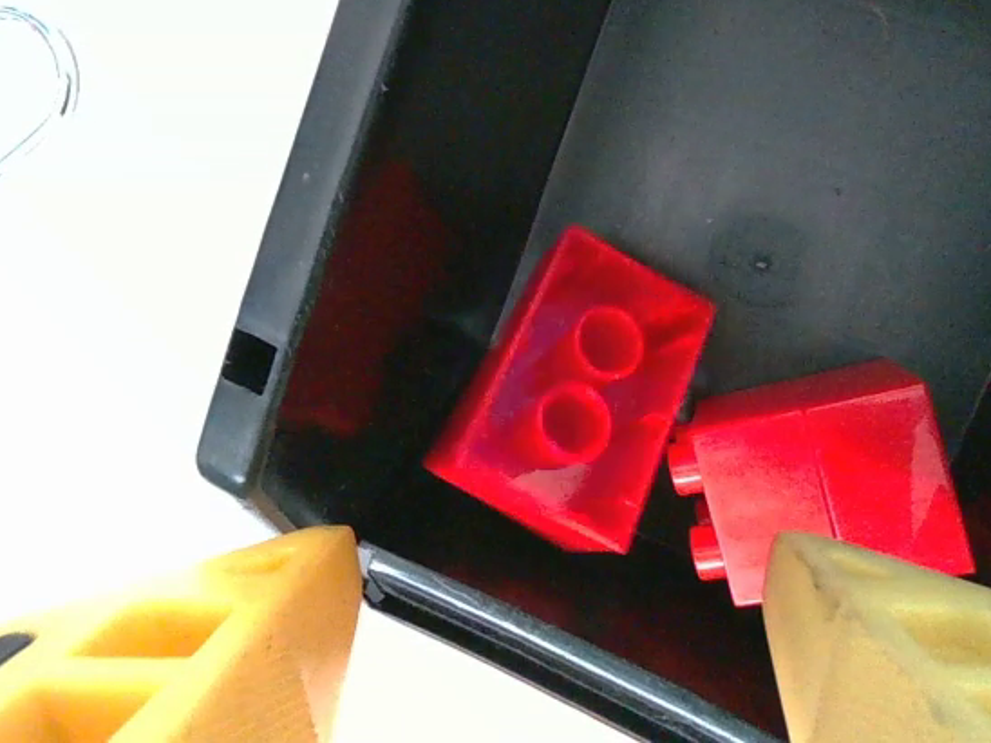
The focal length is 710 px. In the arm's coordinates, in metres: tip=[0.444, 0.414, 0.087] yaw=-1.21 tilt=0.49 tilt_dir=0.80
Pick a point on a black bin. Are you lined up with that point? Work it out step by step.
Black bin: pixel (839, 100)
Spot straight below the gripper: (604, 494)
Gap right in the picture ≈ 0.042 m
Gap up in the picture ≈ 0.075 m
Picture right, in the arm's axes = (cos(yaw), sin(yaw)) = (cos(-1.21), sin(-1.21)) = (0.353, -0.936)
Picture up, in the arm's axes = (-sin(yaw), cos(yaw)) = (0.936, 0.353)
Move = gap right × picture right + gap up × picture up = 0.042 × (0.353, -0.936) + 0.075 × (0.936, 0.353) = (0.085, -0.013) m
Goal = tip + move = (0.444, 0.414) + (0.085, -0.013) = (0.529, 0.401) m
Distance to move = √(0.085² + (-0.013)²) = 0.086 m
Lined up (within 0.02 m)? 0.086 ≥ 0.02, so no
